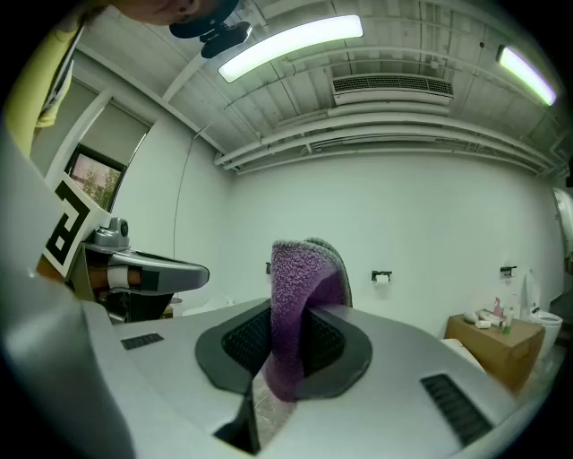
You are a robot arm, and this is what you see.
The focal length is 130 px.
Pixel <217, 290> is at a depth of 1.88 metres.
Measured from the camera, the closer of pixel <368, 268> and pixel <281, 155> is pixel <368, 268>.
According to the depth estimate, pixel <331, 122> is 1.13 metres from the camera.
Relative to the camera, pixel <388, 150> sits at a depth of 1.22 metres.
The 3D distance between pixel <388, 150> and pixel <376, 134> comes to 0.23 metres.
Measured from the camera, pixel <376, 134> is 1.20 metres away.
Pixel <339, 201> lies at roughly 1.43 metres from the camera.
